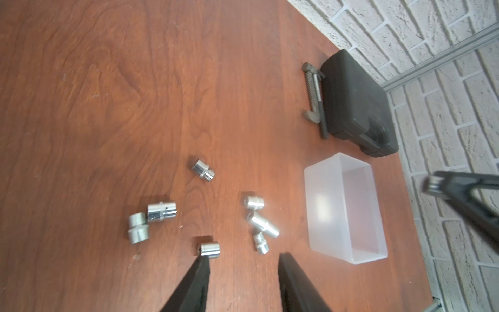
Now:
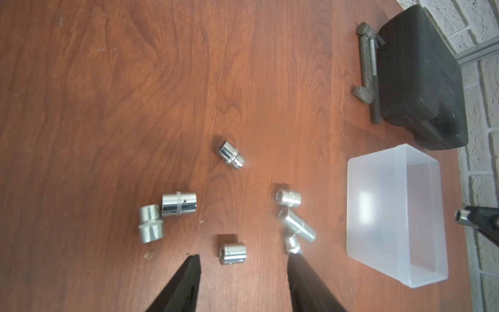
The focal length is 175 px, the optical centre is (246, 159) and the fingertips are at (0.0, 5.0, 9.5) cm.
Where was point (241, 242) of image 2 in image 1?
[215, 241]
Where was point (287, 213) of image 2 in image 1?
[253, 215]
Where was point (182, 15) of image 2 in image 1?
[159, 66]
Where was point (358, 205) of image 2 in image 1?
[316, 206]
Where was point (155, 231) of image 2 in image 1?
[141, 233]
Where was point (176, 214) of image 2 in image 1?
[159, 219]
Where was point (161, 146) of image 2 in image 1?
[145, 166]
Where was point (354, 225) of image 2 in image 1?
[313, 223]
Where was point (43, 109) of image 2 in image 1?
[49, 143]
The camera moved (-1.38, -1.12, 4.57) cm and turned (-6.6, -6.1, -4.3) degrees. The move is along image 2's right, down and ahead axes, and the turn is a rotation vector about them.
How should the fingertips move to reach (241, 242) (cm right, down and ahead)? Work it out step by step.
Match in image 1: (215, 241)
Lens distortion: small
Corrected for the turn = (215, 241) rotated by (6.6, 6.1, 4.3) degrees = (230, 215)
Disparity in y = 215 - 242 = -27 px
Pixels from centre = 215 - 159 = 56 px
Depth = (focal length × move down - pixels from centre × move ahead) / disparity = (175 × (-1.12) - 56 × 4.57) / (-27) = (-196 - 255.92) / (-27) = -451.92 / (-27) = 16.7 cm
Right of the camera ≈ -0.5 cm
Down from the camera ≈ 7.4 cm
Offset = (right, down, depth) - fingertips = (-0.5, 7.4, 16.7) - (0.0, 5.0, 9.5) = (-0.5, 2.4, 7.2) cm
Between the fingers? no
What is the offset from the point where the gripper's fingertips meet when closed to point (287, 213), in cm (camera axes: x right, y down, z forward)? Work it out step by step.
Match in image 1: (253, 215)
Lens distortion: small
Corrected for the turn = (253, 215) rotated by (6.6, 6.1, 4.3) degrees = (268, 195)
Disparity in x = 268 - 287 = -19 px
Pixels from centre = 268 - 246 = 22 px
Depth = (focal length × move right - pixels from centre × move ahead) / disparity = (175 × (-1.38) - 22 × 4.57) / (-19) = (-241.5 - 100.54) / (-19) = -342.04 / (-19) = 18.0 cm
Right of the camera ≈ 4.3 cm
Down from the camera ≈ 5.2 cm
Offset = (right, down, depth) - fingertips = (4.3, 5.2, 18.0) - (0.0, 5.0, 9.5) = (4.3, 0.2, 8.5) cm
Between the fingers? no
